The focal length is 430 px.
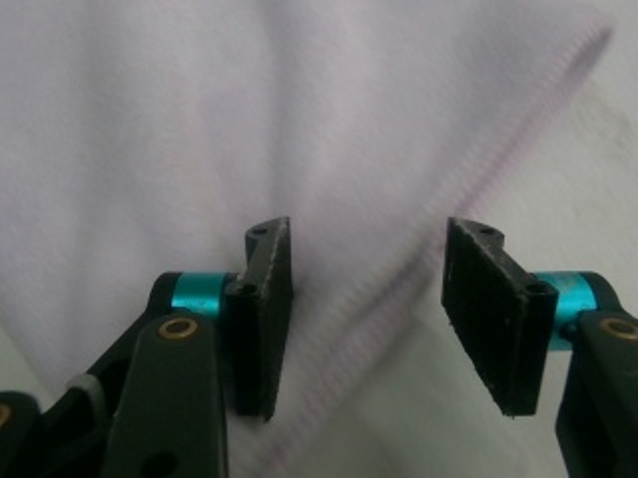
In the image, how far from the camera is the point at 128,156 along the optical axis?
0.125 metres

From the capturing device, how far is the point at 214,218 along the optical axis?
113mm

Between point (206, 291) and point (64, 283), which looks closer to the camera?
point (206, 291)

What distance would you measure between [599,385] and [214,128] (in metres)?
0.120

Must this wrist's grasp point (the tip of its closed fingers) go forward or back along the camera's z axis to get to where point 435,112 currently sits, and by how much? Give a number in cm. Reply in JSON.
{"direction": "forward", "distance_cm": 2.3}

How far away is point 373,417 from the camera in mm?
102

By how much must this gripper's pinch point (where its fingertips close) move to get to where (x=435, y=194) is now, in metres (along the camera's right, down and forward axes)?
(0.021, -0.019, 0.005)

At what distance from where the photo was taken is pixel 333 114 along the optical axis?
0.439 feet

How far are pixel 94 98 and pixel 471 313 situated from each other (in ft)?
0.426

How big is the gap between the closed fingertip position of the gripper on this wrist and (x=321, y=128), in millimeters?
46

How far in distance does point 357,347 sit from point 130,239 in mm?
62

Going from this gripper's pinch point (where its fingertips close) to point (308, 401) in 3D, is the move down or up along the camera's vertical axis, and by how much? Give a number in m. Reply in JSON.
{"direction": "down", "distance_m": 0.027}

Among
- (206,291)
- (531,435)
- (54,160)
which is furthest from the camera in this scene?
(54,160)

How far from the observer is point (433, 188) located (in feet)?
0.400

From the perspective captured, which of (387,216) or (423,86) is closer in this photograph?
(387,216)

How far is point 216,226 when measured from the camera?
11.2 centimetres

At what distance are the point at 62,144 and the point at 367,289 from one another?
0.101 meters

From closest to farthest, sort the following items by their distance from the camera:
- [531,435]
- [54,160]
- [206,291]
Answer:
[206,291], [531,435], [54,160]

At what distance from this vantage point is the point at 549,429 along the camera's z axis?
0.334 ft

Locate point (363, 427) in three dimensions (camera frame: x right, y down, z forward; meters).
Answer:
(0.011, 0.044, 0.101)

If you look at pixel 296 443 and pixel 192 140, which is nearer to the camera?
pixel 296 443

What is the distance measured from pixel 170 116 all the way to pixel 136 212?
3.7 centimetres

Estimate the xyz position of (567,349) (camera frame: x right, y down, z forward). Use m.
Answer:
(0.043, 0.019, 0.074)

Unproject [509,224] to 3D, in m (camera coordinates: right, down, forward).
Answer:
(0.056, -0.004, 0.126)

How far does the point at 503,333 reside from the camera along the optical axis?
0.236 ft

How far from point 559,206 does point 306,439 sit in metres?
0.100

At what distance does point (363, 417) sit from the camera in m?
0.102
